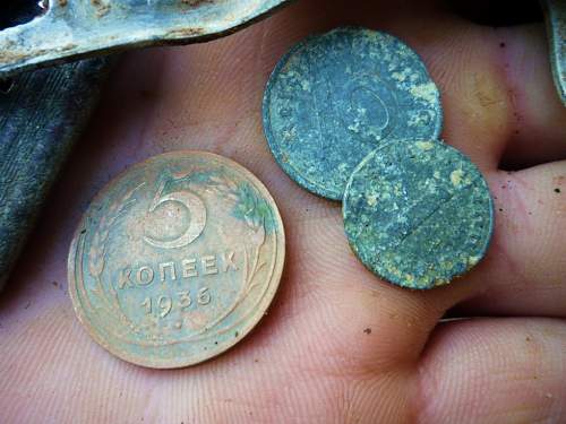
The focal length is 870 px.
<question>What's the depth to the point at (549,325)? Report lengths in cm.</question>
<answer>approx. 10.1 centimeters</answer>
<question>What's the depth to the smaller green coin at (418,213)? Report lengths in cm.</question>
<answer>approx. 9.5 centimeters</answer>
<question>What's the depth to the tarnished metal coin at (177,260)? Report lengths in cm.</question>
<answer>approx. 9.6 centimeters</answer>
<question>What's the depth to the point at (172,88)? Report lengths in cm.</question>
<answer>approx. 10.4 centimeters</answer>
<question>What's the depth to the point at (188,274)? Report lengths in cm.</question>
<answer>approx. 9.6 centimeters</answer>
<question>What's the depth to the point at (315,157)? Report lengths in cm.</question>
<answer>approx. 9.9 centimeters</answer>
